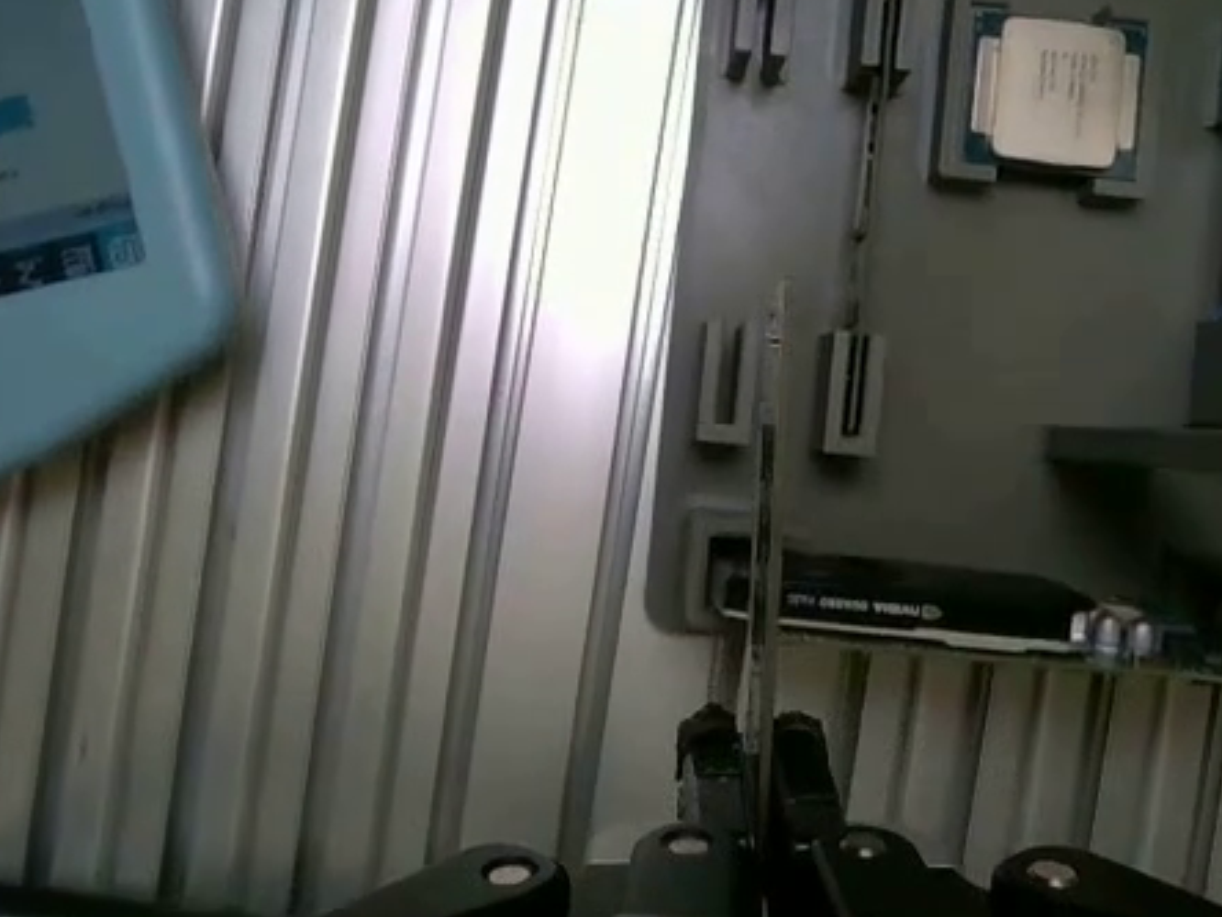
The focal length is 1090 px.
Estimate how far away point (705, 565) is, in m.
0.289
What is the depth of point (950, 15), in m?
0.323
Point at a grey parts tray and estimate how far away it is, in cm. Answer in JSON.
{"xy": [1033, 298], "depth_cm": 32.9}
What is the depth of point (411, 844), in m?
0.329
